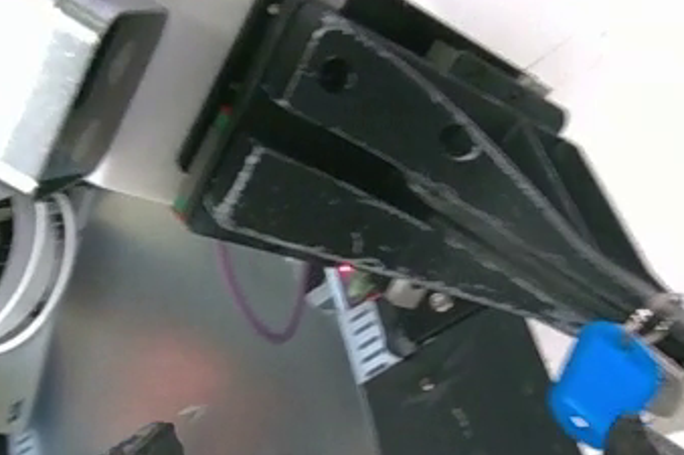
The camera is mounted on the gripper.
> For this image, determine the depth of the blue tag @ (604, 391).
20.9cm
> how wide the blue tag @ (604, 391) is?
2.8cm
